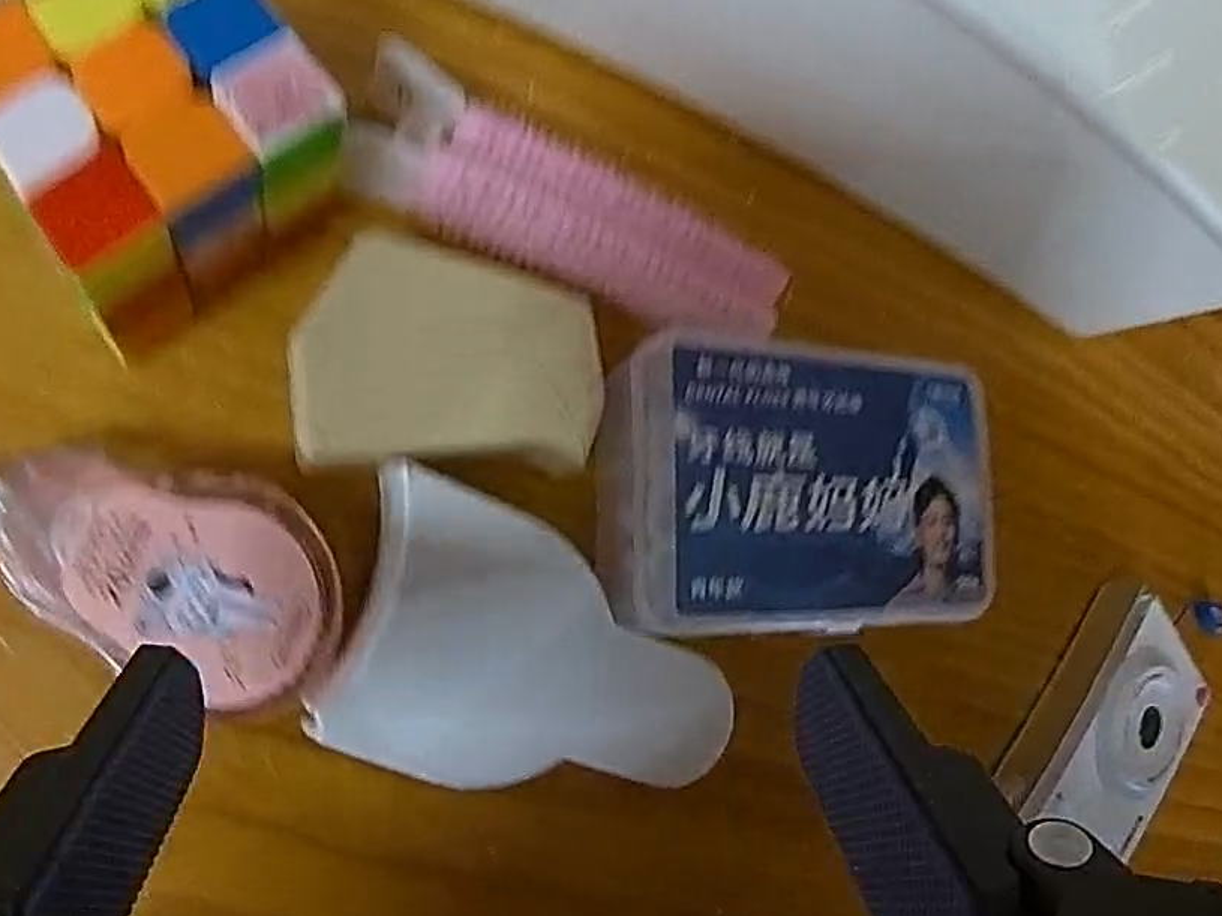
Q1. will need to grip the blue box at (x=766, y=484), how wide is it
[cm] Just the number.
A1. 5.7

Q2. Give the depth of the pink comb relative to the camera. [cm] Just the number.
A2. 18.4

